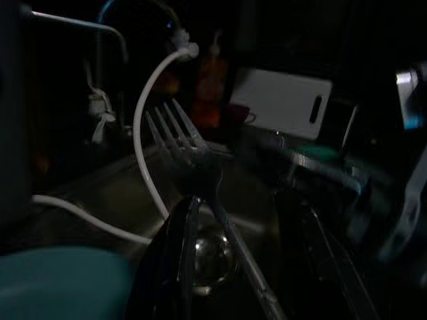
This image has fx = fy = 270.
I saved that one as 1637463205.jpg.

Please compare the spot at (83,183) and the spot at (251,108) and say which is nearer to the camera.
The spot at (83,183)
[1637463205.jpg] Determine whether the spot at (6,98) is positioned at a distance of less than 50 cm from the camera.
Yes
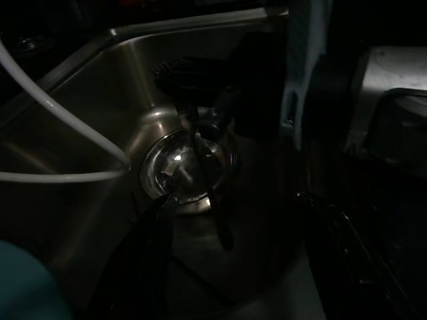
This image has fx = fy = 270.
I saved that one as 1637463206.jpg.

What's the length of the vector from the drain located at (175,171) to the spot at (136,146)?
14.0 cm
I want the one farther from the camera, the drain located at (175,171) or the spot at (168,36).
The spot at (168,36)
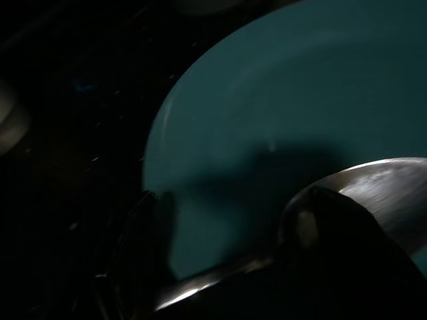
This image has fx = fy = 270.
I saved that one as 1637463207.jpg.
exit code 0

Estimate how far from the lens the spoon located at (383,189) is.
10.8 cm
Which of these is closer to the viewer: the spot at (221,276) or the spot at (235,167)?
The spot at (221,276)
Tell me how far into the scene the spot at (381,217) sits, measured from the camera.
10.4 cm
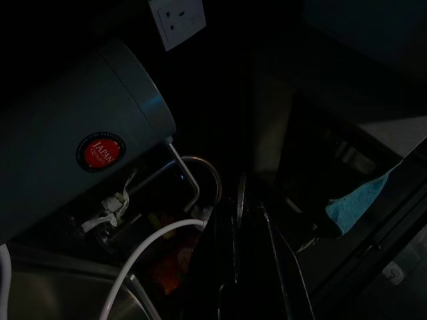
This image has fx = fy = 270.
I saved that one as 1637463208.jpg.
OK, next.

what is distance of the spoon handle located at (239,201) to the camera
9.6 cm
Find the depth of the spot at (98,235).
57.0 cm
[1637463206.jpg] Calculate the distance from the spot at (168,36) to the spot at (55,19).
21.3 cm
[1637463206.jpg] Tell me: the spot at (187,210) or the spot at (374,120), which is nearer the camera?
The spot at (374,120)
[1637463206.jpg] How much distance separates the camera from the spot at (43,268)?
13.8 cm
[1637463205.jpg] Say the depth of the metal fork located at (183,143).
14.3 cm
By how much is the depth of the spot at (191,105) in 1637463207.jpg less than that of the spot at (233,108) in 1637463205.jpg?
69.0 cm
